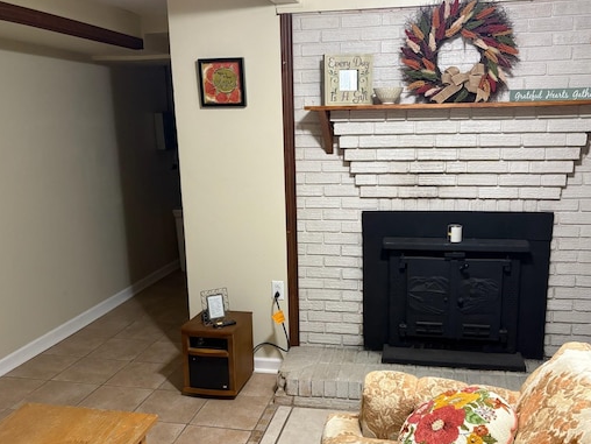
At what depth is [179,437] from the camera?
9.07ft

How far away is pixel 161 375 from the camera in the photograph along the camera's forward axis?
3454 millimetres

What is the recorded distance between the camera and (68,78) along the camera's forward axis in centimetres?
417

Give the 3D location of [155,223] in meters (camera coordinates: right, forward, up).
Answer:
(-1.30, 5.39, -0.01)

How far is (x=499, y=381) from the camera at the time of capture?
2.84 metres

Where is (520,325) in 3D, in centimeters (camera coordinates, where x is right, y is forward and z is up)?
(122, 307, -56)

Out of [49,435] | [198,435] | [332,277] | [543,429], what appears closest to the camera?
[543,429]

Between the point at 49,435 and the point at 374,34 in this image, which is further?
the point at 374,34

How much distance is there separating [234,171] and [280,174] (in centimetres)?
27

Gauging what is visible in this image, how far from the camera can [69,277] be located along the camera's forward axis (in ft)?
13.7

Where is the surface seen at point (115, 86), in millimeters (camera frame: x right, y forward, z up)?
(-1466, 4790, 1100)

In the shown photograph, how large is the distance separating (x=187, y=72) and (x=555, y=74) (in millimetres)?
1932

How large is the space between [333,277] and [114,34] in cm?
203

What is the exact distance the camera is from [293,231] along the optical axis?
3.28 metres

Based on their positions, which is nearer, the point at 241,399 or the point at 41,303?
the point at 241,399

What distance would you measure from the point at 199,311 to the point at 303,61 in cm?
159

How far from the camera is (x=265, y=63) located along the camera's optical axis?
3142mm

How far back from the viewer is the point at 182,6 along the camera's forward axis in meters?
3.20

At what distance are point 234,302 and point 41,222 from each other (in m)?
1.49

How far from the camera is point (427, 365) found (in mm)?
2997

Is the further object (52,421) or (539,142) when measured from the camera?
(539,142)

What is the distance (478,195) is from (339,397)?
129cm

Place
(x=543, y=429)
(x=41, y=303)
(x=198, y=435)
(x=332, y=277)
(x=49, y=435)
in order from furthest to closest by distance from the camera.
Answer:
(x=41, y=303), (x=332, y=277), (x=198, y=435), (x=49, y=435), (x=543, y=429)
